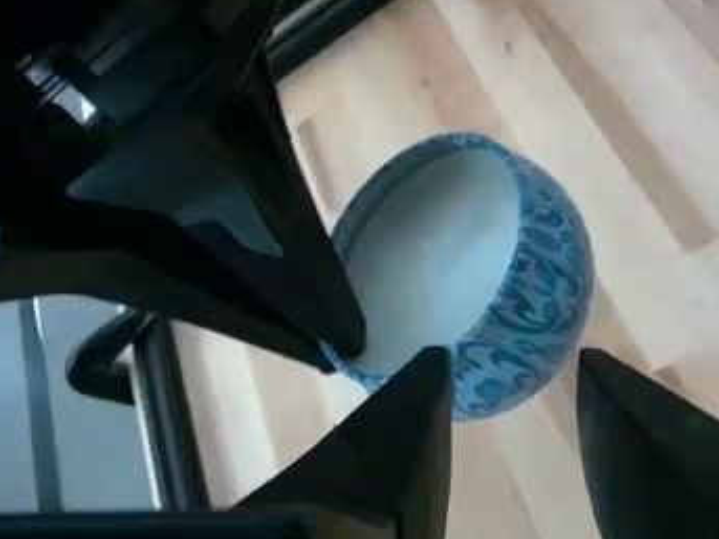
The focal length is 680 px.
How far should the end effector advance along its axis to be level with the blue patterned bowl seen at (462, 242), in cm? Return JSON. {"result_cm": 4.2}
